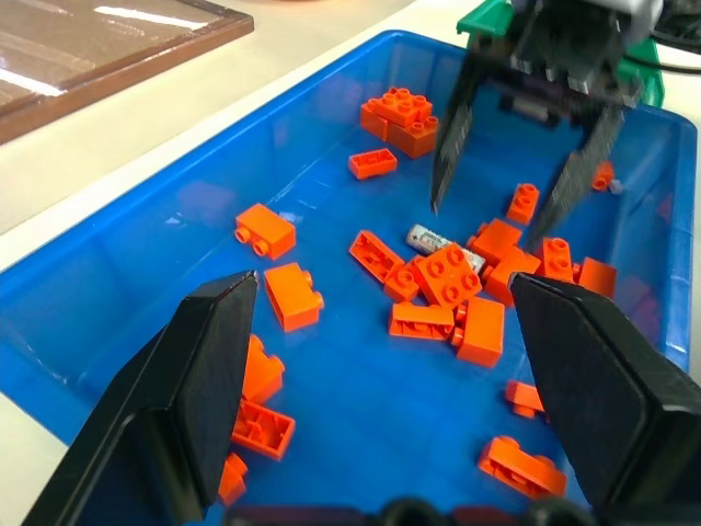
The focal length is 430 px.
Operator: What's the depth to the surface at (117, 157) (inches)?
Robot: 12.0 in
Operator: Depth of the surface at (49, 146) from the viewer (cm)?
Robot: 30.6 cm
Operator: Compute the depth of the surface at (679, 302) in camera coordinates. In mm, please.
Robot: 176 mm
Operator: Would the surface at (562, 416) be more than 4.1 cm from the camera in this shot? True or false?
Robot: true
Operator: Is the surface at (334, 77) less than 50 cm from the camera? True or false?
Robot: true
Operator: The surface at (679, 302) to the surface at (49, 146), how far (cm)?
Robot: 38.6 cm
